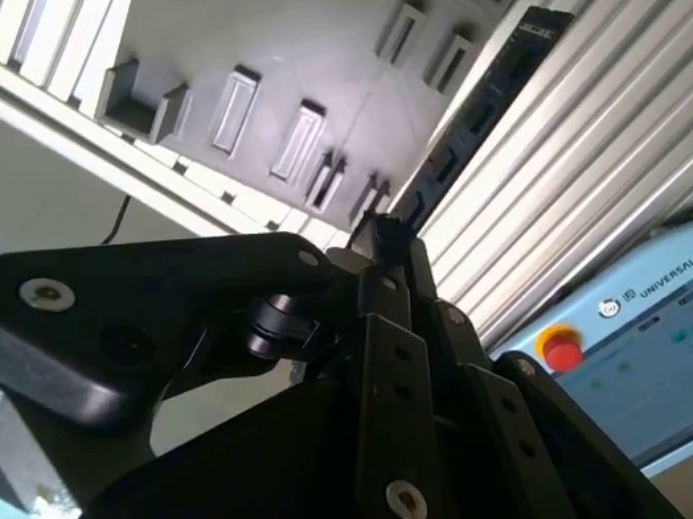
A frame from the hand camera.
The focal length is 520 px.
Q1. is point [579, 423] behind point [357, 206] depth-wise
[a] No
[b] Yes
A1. a

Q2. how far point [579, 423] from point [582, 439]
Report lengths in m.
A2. 0.005 meters

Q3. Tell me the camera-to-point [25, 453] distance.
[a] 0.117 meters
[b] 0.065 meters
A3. b

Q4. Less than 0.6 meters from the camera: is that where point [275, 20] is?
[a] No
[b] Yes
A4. b

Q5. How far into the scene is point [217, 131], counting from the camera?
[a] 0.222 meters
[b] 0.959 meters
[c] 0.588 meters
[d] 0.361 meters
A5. d

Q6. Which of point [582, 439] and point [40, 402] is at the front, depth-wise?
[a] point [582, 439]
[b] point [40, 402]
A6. b

